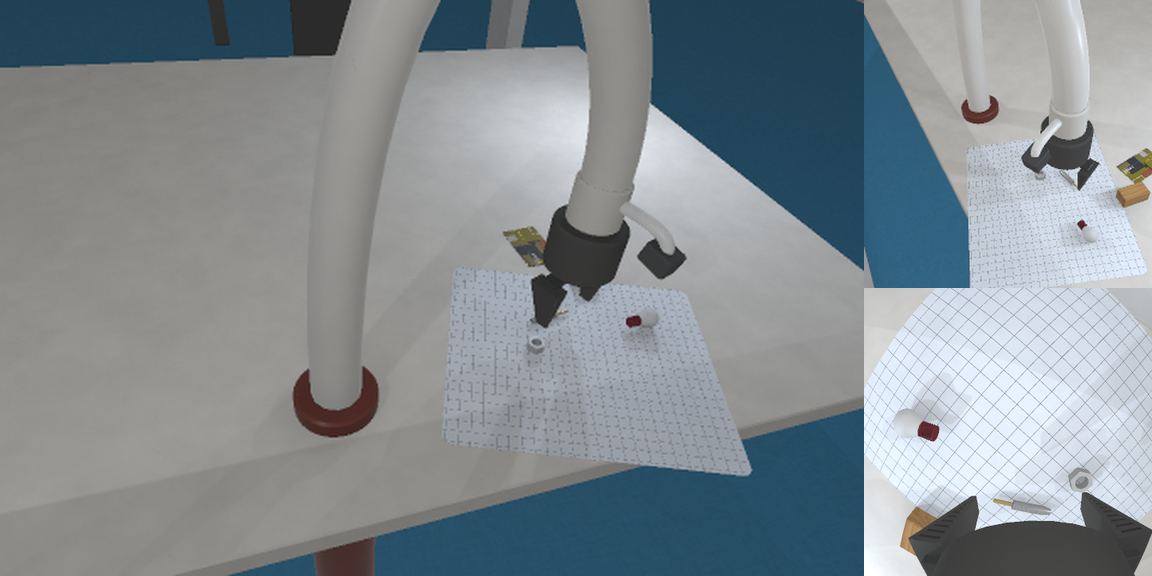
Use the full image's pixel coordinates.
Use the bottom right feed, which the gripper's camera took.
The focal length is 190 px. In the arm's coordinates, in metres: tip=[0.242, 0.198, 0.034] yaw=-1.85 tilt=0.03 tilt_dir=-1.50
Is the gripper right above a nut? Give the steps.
Nut: pixel (1084, 483)
Going straight down, the gripper lands at: (1027, 484)
Offset right in the picture ≈ 0.051 m
Offset up in the picture ≈ -0.001 m
Picture right, in the arm's axes = (cos(yaw), sin(yaw)) = (cos(-1.85), sin(-1.85)) = (-0.276, -0.961)
Picture up, in the arm's axes = (-sin(yaw), cos(yaw)) = (0.961, -0.276)
Move = offset right × picture right + offset up × picture up = 0.051 × (-0.276, -0.961) + (-0.001) × (0.961, -0.276) = (-0.015, -0.049) m
New position = tip + move = (0.242, 0.198) + (-0.015, -0.049) = (0.227, 0.149) m
Distance to move = √((-0.015)² + (-0.049)²) = 0.051 m
Lined up (within 0.02 m)? 0.051 ≥ 0.02, so no
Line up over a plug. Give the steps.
Plug: pixel (1025, 506)
Going straight down, the gripper lands at: (1027, 484)
Offset right in the picture ≈ -0.003 m
Offset up in the picture ≈ -0.019 m
Picture right, in the arm's axes = (cos(yaw), sin(yaw)) = (cos(-1.85), sin(-1.85)) = (-0.276, -0.961)
Picture up, in the arm's axes = (-sin(yaw), cos(yaw)) = (0.961, -0.276)
Move = offset right × picture right + offset up × picture up = -0.003 × (-0.276, -0.961) + (-0.019) × (0.961, -0.276) = (-0.017, 0.008) m
New position = tip + move = (0.242, 0.198) + (-0.017, 0.008) = (0.225, 0.206) m
Distance to move = √((-0.017)² + 0.008²) = 0.019 m
Lined up to begin with (within 0.02 m)? 0.019 < 0.02, so yes
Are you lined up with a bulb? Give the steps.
Bulb: pixel (913, 426)
Going straight down, the gripper lands at: (1027, 484)
Offset right in the picture ≈ -0.088 m
Offset up in the picture ≈ 0.061 m
Picture right, in the arm's axes = (cos(yaw), sin(yaw)) = (cos(-1.85), sin(-1.85)) = (-0.276, -0.961)
Picture up, in the arm's axes = (-sin(yaw), cos(yaw)) = (0.961, -0.276)
Move = offset right × picture right + offset up × picture up = -0.088 × (-0.276, -0.961) + 0.061 × (0.961, -0.276) = (0.083, 0.068) m
New position = tip + move = (0.242, 0.198) + (0.083, 0.068) = (0.325, 0.266) m
Distance to move = √(0.083² + 0.068²) = 0.107 m
Lined up (within 0.02 m)? 0.107 ≥ 0.02, so no
